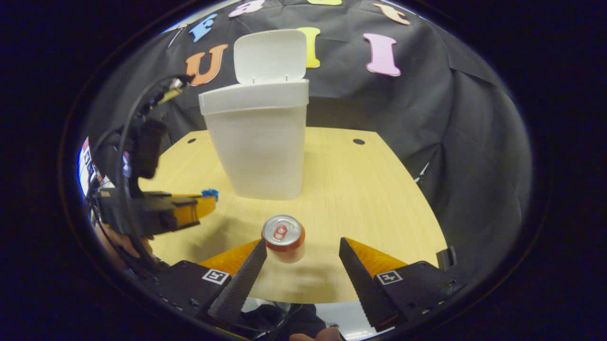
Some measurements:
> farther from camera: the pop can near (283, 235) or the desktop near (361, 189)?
desktop
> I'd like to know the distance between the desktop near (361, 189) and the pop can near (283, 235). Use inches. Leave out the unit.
11.2
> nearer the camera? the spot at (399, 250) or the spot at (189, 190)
spot at (399, 250)
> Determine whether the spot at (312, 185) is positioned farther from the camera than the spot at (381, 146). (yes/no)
No.
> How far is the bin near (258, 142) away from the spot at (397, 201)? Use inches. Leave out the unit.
14.9
